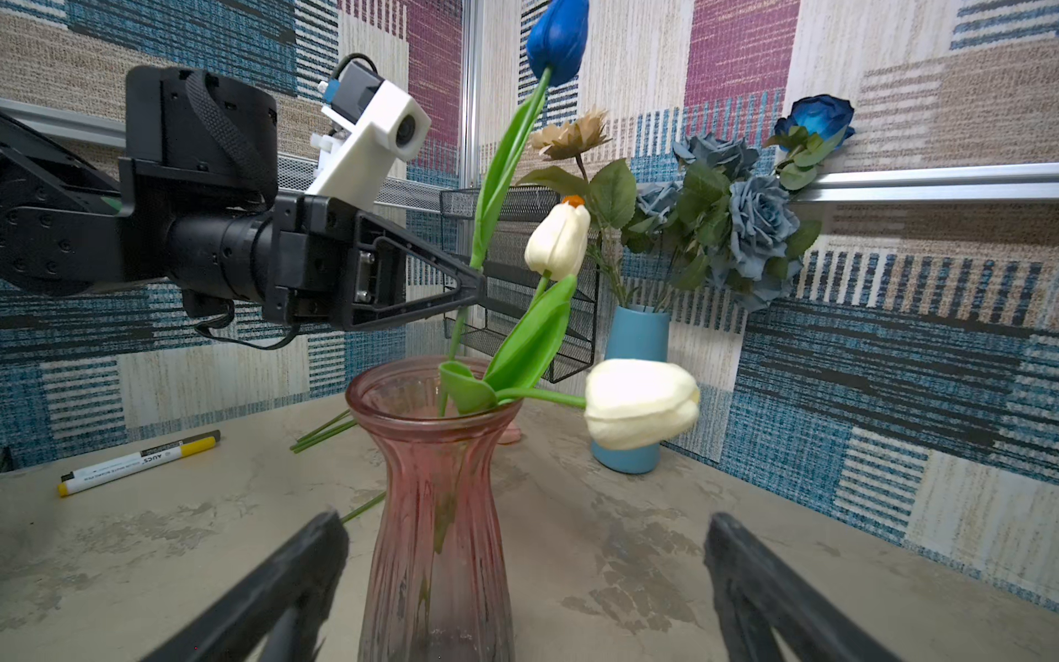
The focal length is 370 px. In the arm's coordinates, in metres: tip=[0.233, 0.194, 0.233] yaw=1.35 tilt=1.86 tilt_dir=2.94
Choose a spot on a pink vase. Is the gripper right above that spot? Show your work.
Pink vase: pixel (440, 544)
Going straight down, the gripper lands: below the picture
Gap right in the picture ≈ -0.037 m
Gap up in the picture ≈ 0.094 m
Picture right, in the arm's axes = (cos(yaw), sin(yaw)) = (cos(1.35), sin(1.35)) = (0.219, 0.976)
Picture up, in the arm's axes = (-sin(yaw), cos(yaw)) = (-0.976, 0.219)
Move = gap right × picture right + gap up × picture up = -0.037 × (0.219, 0.976) + 0.094 × (-0.976, 0.219) = (-0.100, -0.016) m
Target = tip + move = (0.233, 0.194) + (-0.100, -0.016) = (0.133, 0.178) m
Distance to move = √((-0.100)² + (-0.016)²) = 0.101 m
Lined up (within 0.02 m)? 0.101 ≥ 0.02, so no
